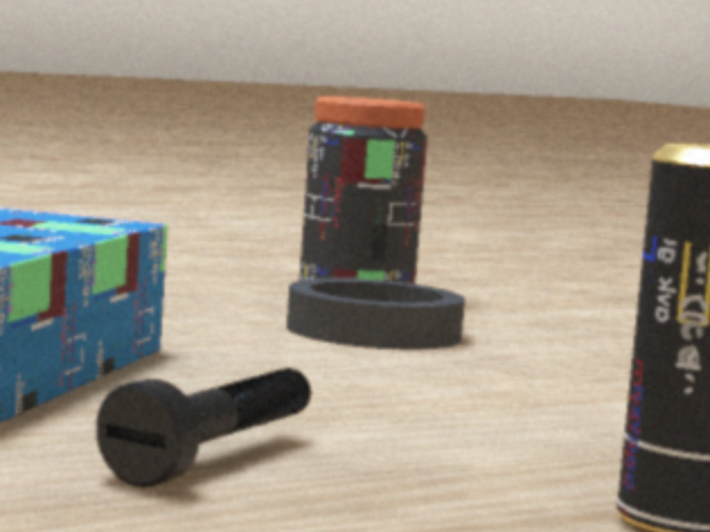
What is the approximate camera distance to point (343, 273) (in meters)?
1.078

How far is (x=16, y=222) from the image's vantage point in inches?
33.06

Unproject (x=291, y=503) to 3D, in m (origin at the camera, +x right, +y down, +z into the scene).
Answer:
(-0.022, 0.084, 0.614)

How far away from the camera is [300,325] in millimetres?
961

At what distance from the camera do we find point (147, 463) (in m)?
0.613

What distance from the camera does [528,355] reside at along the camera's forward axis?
3.145 ft

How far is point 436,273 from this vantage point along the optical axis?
4.174 ft

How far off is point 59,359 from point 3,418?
0.059 m

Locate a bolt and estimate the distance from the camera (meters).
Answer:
(174, 422), 0.607 meters

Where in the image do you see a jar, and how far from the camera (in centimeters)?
(364, 190), 107.1 centimeters

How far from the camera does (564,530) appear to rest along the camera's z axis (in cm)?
60.9

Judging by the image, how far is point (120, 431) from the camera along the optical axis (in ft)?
2.053

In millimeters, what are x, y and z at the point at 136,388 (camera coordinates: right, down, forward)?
(-78, 44, 613)
